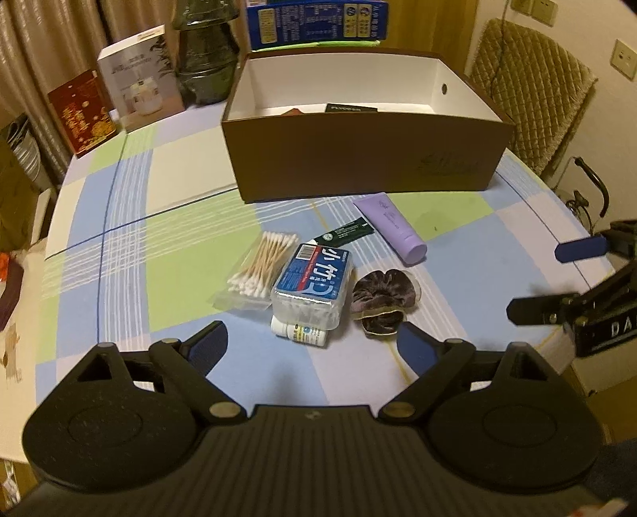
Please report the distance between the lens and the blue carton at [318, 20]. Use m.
Approx. 0.438m.
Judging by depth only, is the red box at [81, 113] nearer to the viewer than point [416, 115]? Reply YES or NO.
NO.
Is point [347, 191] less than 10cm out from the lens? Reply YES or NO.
NO.
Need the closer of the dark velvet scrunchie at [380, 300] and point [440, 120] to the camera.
The dark velvet scrunchie at [380, 300].
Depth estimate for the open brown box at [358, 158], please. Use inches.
Approx. 12.5in.
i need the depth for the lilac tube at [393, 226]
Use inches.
Approx. 12.0in.
